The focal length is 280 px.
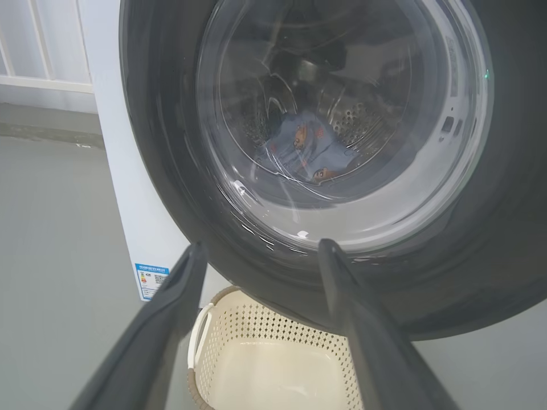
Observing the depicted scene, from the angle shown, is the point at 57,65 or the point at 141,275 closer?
the point at 141,275

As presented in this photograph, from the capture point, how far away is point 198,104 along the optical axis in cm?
36.7

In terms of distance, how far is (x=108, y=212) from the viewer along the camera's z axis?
0.78 meters

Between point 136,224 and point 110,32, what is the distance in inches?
11.19

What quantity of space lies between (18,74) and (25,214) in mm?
648

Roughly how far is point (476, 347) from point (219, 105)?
0.72 meters

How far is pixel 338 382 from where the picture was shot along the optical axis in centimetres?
51.1

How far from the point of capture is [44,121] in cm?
102.4

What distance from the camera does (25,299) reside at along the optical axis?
1.828ft

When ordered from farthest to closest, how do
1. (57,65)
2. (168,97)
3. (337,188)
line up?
(57,65)
(337,188)
(168,97)

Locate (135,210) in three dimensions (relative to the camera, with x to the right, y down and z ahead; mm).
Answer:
(-224, 10, 446)

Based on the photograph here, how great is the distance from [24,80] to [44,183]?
0.50 metres

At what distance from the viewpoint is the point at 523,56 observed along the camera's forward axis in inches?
10.36

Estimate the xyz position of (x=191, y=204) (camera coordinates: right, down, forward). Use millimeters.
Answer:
(-119, 0, 399)

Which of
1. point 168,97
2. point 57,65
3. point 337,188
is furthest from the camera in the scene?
point 57,65

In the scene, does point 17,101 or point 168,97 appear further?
point 17,101

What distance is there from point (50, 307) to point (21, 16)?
0.99 metres

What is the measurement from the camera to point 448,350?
57.8 cm

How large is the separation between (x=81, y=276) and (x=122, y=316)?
163mm

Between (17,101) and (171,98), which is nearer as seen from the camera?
(171,98)

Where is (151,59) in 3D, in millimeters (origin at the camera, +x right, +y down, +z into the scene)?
(-137, -165, 302)

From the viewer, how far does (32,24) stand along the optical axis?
0.87m

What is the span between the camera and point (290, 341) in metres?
0.55
